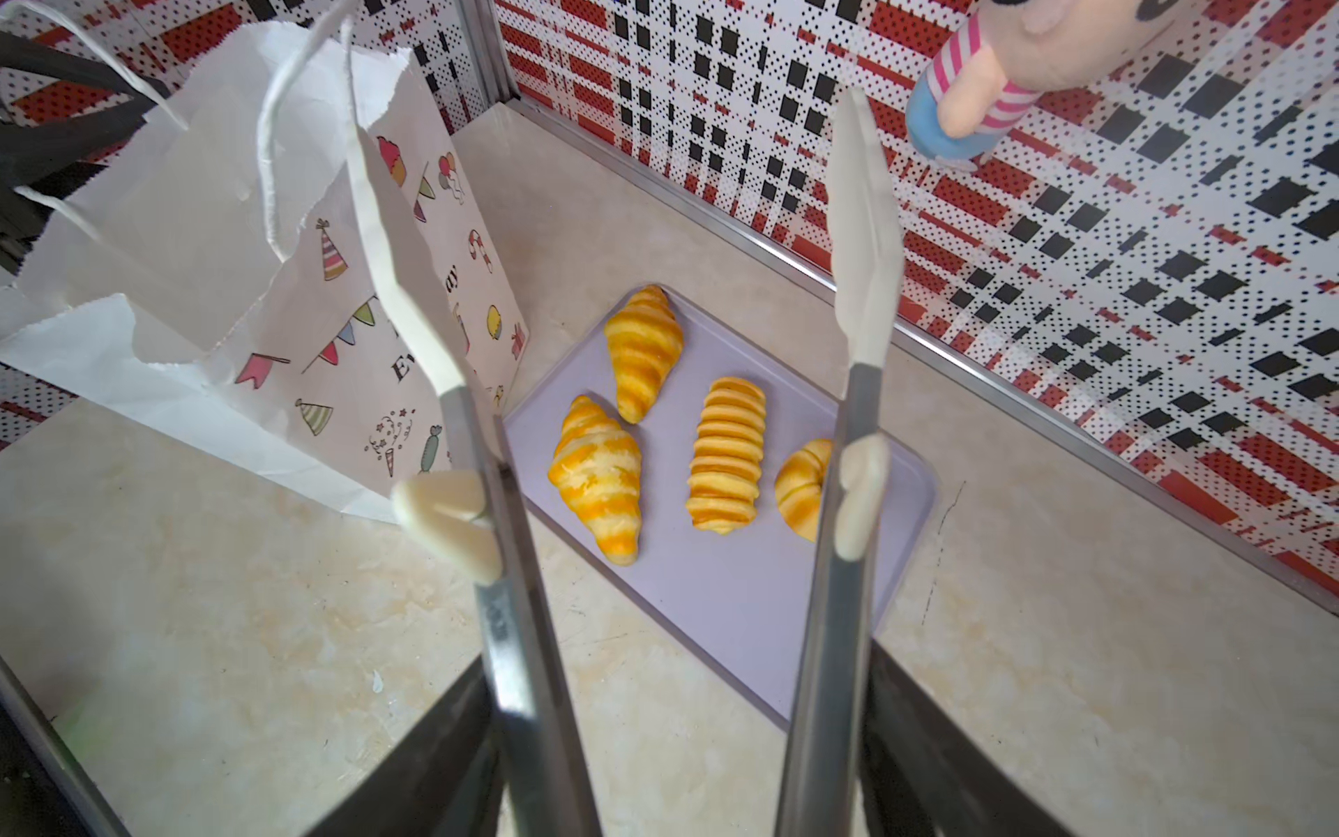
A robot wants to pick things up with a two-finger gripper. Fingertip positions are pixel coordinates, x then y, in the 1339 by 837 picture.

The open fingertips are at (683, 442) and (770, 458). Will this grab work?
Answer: Yes

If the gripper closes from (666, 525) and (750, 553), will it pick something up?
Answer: No

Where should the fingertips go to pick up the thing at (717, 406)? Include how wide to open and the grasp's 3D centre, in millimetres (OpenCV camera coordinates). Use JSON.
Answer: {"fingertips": [[683, 449], [768, 465]], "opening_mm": 85, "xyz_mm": [51, 43, 464]}

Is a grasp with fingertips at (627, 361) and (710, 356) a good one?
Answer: No

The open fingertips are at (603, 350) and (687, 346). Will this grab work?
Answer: Yes

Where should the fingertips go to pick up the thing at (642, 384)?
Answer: [[604, 354], [687, 342]]

